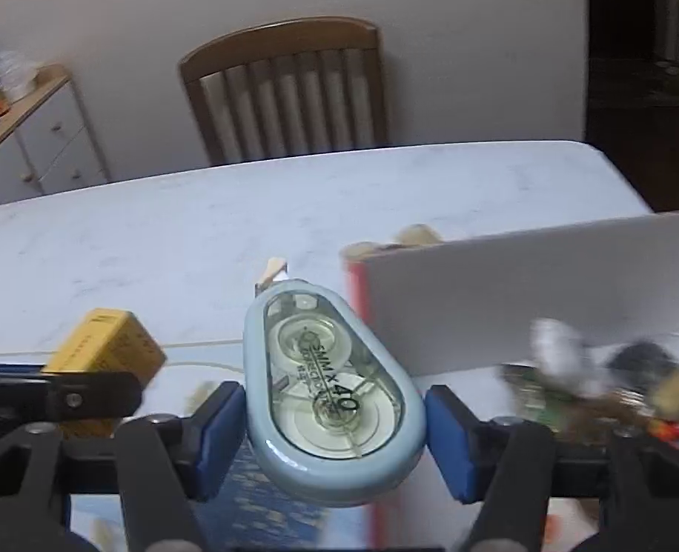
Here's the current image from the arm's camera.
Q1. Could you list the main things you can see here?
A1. Correction tape, gripper, table, chair, yellow box, open box, cabinet

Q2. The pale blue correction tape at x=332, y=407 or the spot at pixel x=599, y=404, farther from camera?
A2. spot at pixel x=599, y=404

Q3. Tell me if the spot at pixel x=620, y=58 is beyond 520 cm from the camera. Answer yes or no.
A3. No.

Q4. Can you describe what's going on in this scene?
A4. A gripper with blue pads is holding a small teardrop-shaped item with a clear window above a pale, marbled surface. An open container with a blurry jumble of items sits on the right, and a small yellow carton is on the left. Behind them are a plain wall, a seat and a white cabinet with a wooden top.

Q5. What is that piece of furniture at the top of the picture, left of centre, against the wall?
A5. It's a wooden chair with a slatted back.

